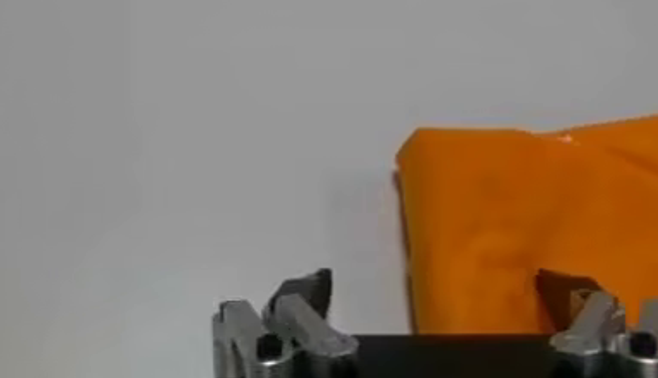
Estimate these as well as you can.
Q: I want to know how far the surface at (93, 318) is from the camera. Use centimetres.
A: 21.8 cm
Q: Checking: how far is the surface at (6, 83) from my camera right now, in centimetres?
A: 27.7 cm
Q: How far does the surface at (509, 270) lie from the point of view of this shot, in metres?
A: 0.230 m
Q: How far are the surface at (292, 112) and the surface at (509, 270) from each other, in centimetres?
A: 13.3 cm
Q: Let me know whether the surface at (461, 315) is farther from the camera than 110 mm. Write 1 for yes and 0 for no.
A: 1
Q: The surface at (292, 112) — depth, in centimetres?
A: 29.1 cm
